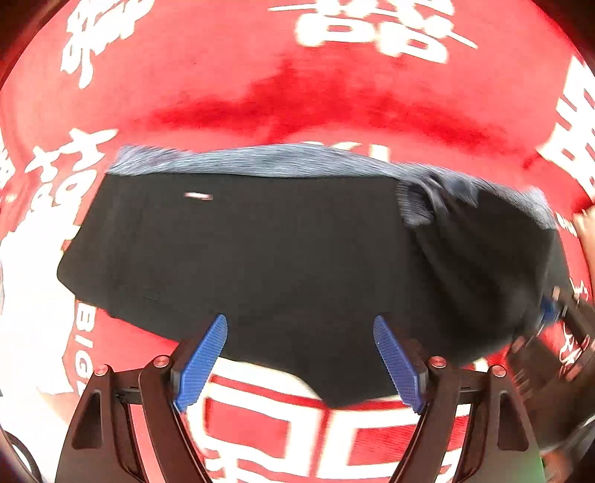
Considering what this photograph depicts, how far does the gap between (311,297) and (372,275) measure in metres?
0.061

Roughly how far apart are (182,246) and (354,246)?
0.590ft

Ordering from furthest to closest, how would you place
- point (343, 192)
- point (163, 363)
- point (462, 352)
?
point (343, 192), point (462, 352), point (163, 363)

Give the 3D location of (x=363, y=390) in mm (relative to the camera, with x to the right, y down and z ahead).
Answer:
(61, 125, 174)

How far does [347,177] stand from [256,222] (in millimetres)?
115

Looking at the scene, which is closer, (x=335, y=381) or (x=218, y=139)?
(x=335, y=381)

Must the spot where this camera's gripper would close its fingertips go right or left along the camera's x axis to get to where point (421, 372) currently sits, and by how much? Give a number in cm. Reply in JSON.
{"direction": "right", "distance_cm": 4.5}

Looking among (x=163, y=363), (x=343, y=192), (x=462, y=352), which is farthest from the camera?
(x=343, y=192)

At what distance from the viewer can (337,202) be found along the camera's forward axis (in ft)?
0.780

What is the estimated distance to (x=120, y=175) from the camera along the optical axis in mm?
259

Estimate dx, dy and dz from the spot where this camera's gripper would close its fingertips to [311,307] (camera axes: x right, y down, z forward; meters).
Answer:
(0.014, 0.014, 0.065)

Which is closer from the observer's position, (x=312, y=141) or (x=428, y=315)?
(x=428, y=315)

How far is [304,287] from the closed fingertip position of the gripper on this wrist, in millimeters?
74

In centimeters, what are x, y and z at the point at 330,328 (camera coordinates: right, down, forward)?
(2.9, 6.6, 18.7)

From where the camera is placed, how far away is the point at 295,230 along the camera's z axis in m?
0.229

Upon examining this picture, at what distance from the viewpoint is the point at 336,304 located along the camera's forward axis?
7.71 inches

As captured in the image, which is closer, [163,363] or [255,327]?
[163,363]

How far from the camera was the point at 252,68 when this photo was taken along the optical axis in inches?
7.87

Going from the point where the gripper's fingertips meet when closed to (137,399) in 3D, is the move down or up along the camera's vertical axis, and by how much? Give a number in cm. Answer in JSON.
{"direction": "down", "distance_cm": 2.0}

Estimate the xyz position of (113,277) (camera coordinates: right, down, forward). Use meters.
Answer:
(-0.222, 0.030, 0.210)

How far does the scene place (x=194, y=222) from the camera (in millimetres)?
236

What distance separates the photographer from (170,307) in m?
0.198

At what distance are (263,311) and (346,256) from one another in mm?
92

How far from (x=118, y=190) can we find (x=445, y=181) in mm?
438

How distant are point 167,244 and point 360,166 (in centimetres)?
23.9

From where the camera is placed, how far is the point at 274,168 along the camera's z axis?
9.81 inches

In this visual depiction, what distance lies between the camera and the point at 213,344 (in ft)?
0.299
